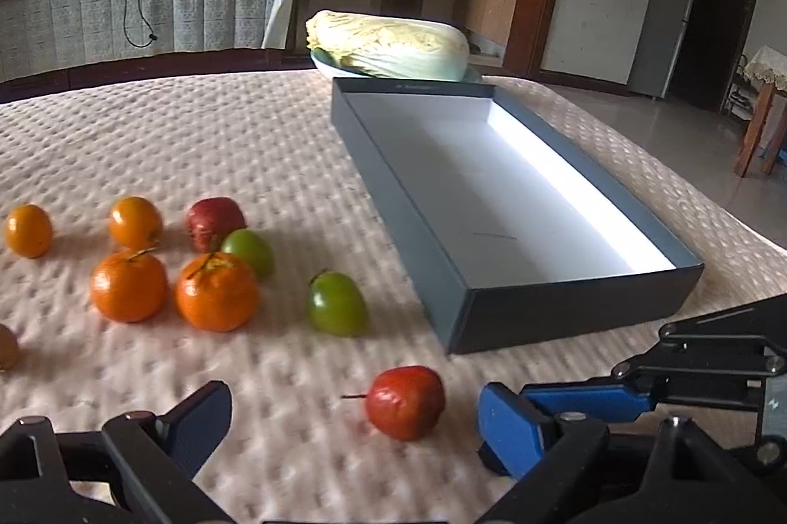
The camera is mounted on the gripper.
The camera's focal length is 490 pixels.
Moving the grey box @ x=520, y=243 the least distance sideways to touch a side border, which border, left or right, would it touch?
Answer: right
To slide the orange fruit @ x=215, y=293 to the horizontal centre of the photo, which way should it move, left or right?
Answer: right
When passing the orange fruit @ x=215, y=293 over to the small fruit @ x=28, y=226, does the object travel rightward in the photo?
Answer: no
